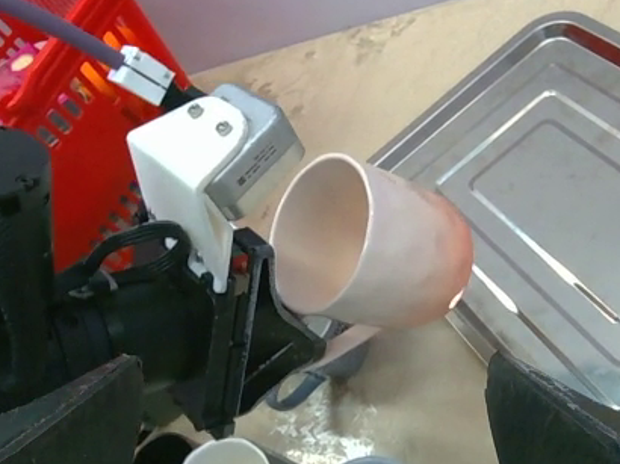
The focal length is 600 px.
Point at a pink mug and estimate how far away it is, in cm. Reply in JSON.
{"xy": [374, 250], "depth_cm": 28.7}
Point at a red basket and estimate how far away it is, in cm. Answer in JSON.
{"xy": [68, 106], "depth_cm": 47.4}
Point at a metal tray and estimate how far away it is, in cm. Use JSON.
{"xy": [619, 183], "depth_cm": 44.0}
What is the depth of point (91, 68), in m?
0.469
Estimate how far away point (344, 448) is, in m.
0.457
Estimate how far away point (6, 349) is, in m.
0.203
